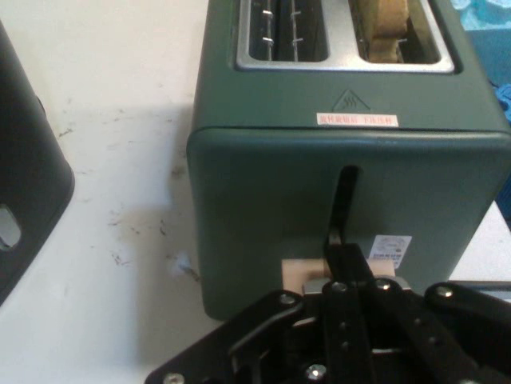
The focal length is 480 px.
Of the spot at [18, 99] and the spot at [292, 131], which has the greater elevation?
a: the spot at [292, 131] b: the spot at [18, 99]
a: the spot at [292, 131]
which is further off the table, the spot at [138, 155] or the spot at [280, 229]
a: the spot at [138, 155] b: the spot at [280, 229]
b: the spot at [280, 229]
